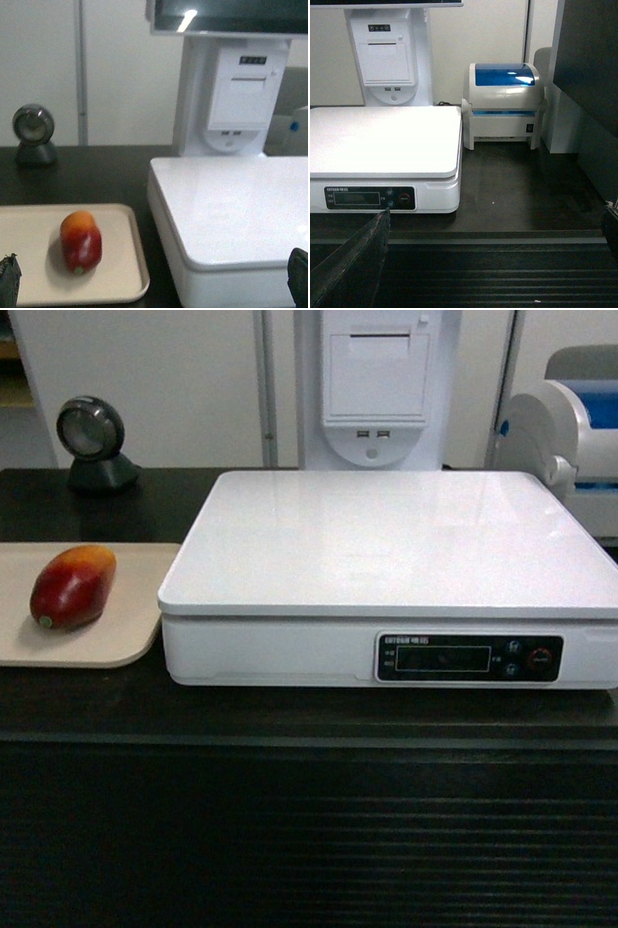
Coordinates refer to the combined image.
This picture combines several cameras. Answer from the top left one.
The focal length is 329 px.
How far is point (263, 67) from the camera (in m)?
0.567
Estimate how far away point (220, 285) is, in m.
0.372
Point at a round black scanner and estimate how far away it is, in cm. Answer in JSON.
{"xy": [34, 134], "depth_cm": 73.5}
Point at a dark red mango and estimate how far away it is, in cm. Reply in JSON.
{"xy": [81, 240], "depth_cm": 43.9}
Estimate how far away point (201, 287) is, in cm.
37.2
